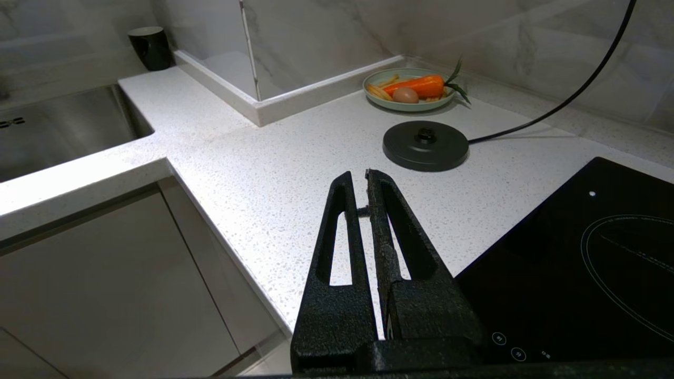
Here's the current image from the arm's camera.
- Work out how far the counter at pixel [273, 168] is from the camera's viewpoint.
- 55.4 centimeters or so.
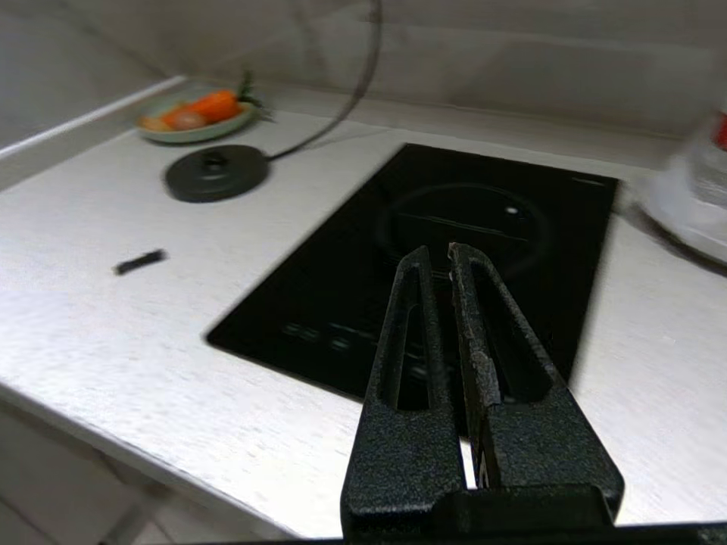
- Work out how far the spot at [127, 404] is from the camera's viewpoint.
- 40.3 centimeters or so.
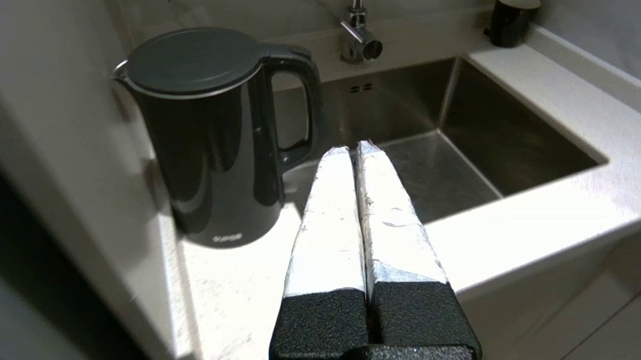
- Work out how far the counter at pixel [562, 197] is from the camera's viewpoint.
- 57.3 centimeters or so.
